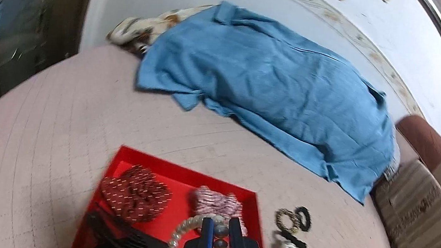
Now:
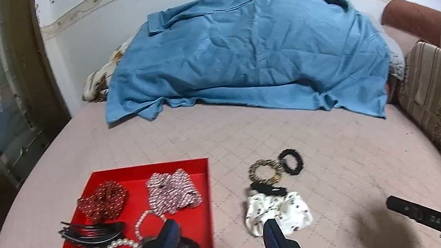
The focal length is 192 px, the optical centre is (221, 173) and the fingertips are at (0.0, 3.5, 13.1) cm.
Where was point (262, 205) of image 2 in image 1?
out of view
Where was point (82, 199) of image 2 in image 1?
[110, 182]
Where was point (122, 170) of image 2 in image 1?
[160, 161]
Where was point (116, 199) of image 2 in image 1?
[158, 202]
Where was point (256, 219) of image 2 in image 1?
out of view
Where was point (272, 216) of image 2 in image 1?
out of view
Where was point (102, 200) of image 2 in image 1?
[137, 194]
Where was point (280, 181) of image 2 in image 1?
[296, 233]
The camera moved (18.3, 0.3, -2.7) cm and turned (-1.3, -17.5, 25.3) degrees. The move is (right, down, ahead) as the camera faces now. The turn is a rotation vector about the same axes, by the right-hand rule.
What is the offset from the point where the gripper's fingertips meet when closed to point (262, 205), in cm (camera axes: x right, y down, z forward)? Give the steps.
Same point in image 1: out of view, so can't triangulate
Estimated depth ≈ 25.3 cm
Right of the camera ≈ 5.5 cm
Down from the camera ≈ 4.4 cm
Offset = (right, down, depth) - fingertips = (5.5, 4.4, 25.3) - (0.0, 3.5, 13.1) = (5.5, 0.9, 12.2) cm
If I closed now, would that point be between the fingertips? no
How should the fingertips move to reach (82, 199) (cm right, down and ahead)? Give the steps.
Same point in image 1: (110, 182)
Lens distortion: too large to triangulate
Estimated depth ≈ 25.6 cm
Right of the camera ≈ -23.2 cm
Down from the camera ≈ 4.4 cm
Offset = (right, down, depth) - fingertips = (-23.2, 4.4, 25.6) - (0.0, 3.5, 13.1) = (-23.2, 0.9, 12.5) cm
If I closed now, would that point be between the fingertips? no
